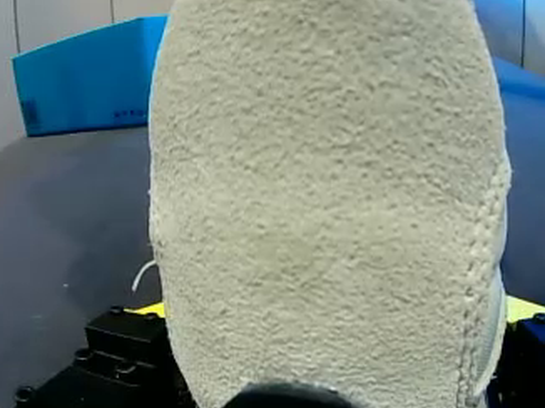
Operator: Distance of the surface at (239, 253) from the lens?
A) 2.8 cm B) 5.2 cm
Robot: B
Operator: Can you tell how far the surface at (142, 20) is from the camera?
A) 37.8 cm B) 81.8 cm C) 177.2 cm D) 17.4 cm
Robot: A
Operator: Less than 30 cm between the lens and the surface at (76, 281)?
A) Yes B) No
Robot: A
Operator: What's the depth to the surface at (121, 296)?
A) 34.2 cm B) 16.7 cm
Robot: B
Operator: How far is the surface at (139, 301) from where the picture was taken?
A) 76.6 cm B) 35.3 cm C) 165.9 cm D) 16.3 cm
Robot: D
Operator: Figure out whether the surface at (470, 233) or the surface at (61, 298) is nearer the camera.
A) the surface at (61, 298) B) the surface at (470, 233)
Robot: B
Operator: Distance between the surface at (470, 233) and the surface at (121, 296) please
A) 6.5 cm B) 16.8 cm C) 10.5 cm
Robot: B
